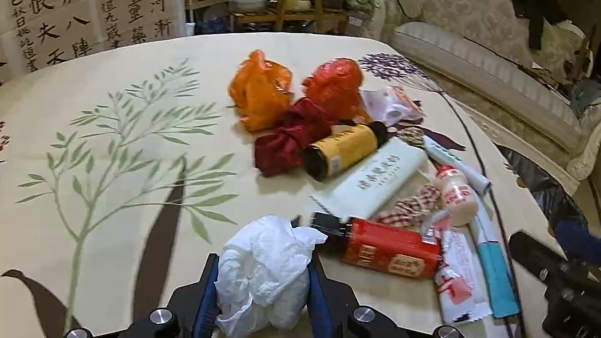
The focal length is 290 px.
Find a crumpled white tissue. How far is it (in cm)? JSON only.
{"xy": [264, 276], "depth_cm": 9.8}
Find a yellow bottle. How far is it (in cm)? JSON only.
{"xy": [344, 153], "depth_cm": 17.9}
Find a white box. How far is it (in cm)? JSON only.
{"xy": [382, 174], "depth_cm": 17.6}
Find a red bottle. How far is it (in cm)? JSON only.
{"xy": [387, 253], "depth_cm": 12.8}
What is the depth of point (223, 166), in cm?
19.6
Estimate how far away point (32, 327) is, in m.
0.11
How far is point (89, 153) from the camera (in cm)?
20.6
